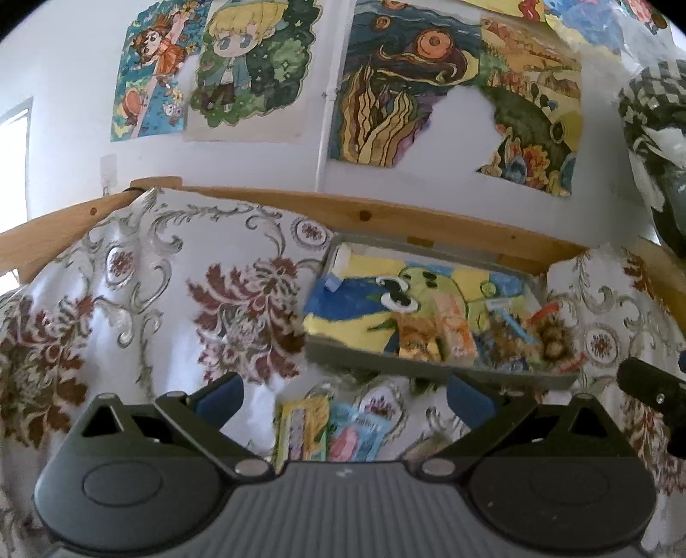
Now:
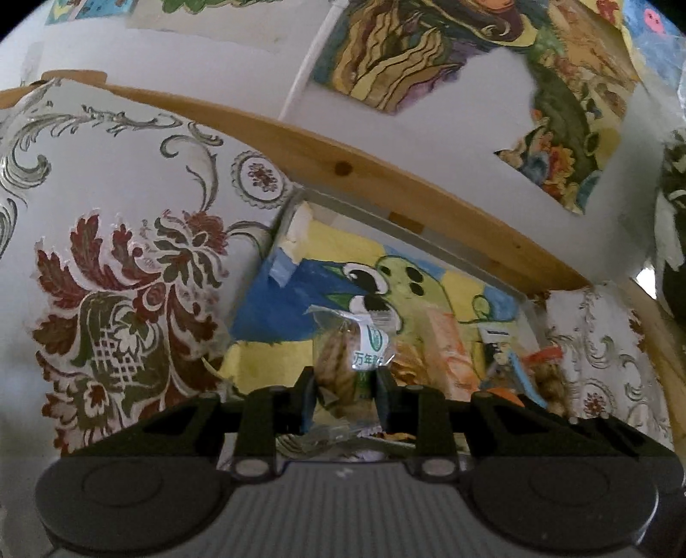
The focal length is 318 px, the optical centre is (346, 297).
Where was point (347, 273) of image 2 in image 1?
[379, 282]
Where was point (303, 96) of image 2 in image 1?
[326, 171]
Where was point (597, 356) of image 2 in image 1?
[597, 304]
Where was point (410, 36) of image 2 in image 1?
[386, 105]
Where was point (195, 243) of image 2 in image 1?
[278, 273]
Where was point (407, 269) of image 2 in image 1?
[424, 273]
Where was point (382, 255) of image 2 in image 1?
[404, 267]
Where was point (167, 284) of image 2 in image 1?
[266, 296]
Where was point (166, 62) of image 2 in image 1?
[224, 164]
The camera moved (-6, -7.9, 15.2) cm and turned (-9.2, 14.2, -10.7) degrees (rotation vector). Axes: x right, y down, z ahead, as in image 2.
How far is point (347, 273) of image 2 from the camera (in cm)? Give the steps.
Match in image 1: (379, 282)
Lens distortion: small
Without the rotation = (379, 282) rotated by (9.2, -14.2, 10.7) degrees = (307, 229)
Disparity in y = 229 − 273 = -44 px
Pixels from centre = 229 − 297 = -68 px
Depth = (focal length × move down − pixels from centre × move ahead) / disparity = (318 × (-7.9) − (-68) × 15.2) / (-44) = (-2512.2 − (-1033.6)) / (-44) = -1478.6 / (-44) = 33.6 cm
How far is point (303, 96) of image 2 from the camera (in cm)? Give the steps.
Match in image 1: (326, 171)
Lens distortion: too large to triangulate
Depth ≈ 36.7 cm
